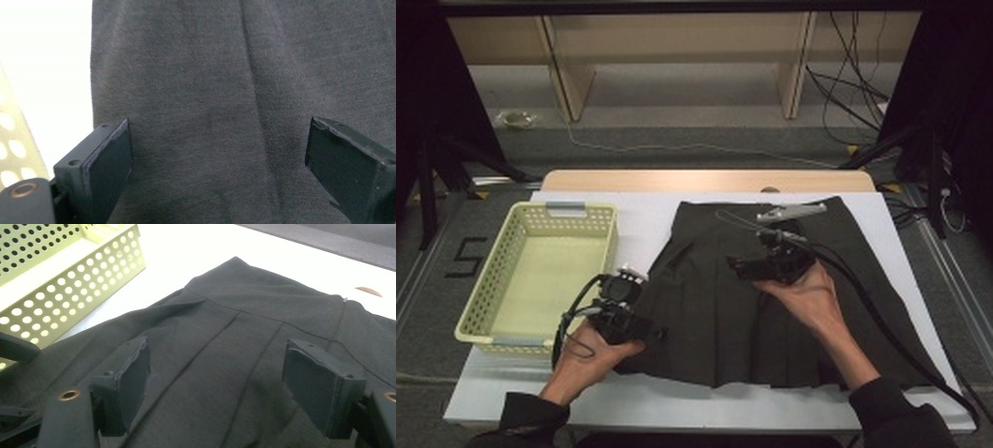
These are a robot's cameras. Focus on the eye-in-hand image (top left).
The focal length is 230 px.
> Does the gap between the lens and the cloth at pixel 215,114 exceed 200 mm? Write 1 for yes and 0 for no.
0
> depth from camera for the point at 133,138
Answer in a sentence.
In camera coordinates, the point at 133,138 has a depth of 100 mm.
> What's the depth to the point at 337,166? Answer in a sentence.
From the look of it, the point at 337,166 is 79 mm from the camera.
> Not the pixel distance, the real one: how far is the cloth at pixel 215,114 from the point at 24,17? Answer in a sentence.
The cloth at pixel 215,114 and the point at 24,17 are 136 mm apart.
> How far from the camera would you say the point at 371,128 is? Answer in a sentence.
The depth of the point at 371,128 is 130 mm.
